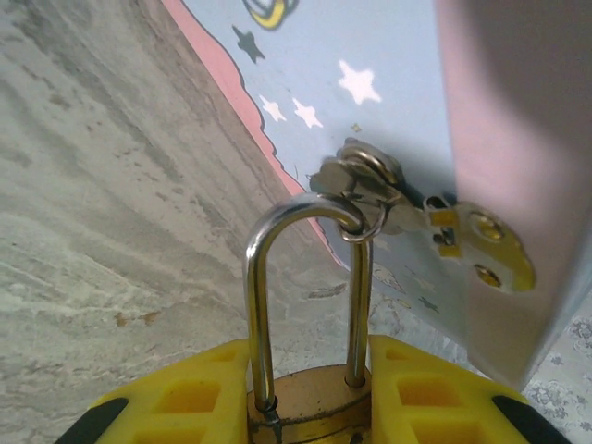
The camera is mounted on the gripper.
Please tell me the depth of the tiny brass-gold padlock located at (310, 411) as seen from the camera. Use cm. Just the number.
7.7
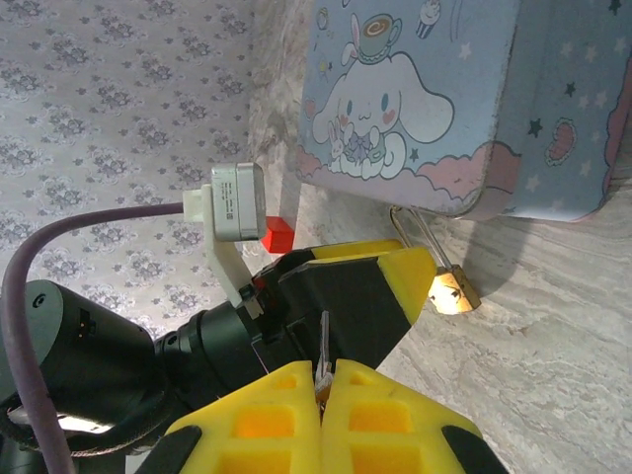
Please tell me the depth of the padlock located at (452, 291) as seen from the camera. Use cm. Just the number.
21.9
